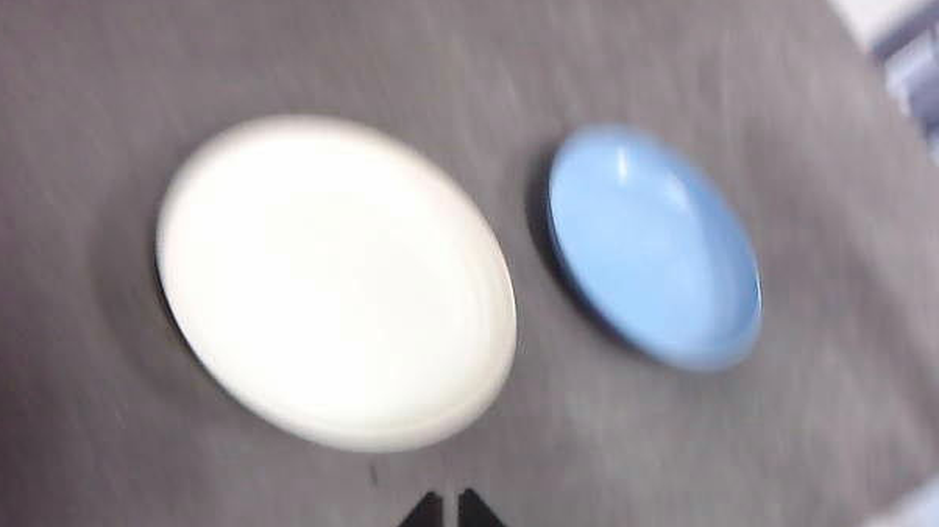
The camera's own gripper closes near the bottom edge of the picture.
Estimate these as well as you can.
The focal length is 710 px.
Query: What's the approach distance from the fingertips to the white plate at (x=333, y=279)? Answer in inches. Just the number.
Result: 11.3
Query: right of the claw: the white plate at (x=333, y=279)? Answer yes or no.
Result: No
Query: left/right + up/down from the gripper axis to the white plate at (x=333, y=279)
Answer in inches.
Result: left by 2.7 and down by 1.5
